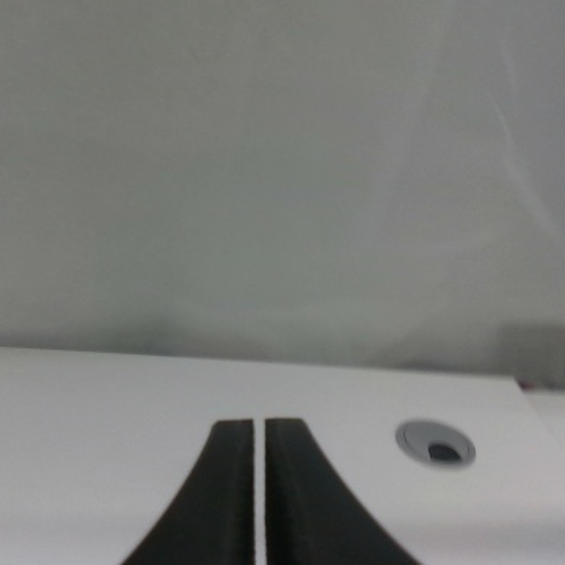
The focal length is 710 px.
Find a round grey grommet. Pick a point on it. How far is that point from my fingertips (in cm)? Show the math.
Where the fingertips would meet: pixel (267, 477), depth ≈ 11.9 cm
Round grey grommet: pixel (433, 441), depth ≈ 52.2 cm
Forward = object depth - fingertip depth = 52.2 - 11.9 = 40.3 cm
Right of the fingertips ≈ 14.7 cm
Down from the fingertips ≈ 8.2 cm
Straight-line distance = sqrt(forward^2 + right^2 + down^2) = sqrt(40.3^2 + 14.7^2 + 8.2^2) = 43.7 cm
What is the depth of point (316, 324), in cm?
62.9
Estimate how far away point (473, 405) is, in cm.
58.0
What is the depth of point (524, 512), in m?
0.457
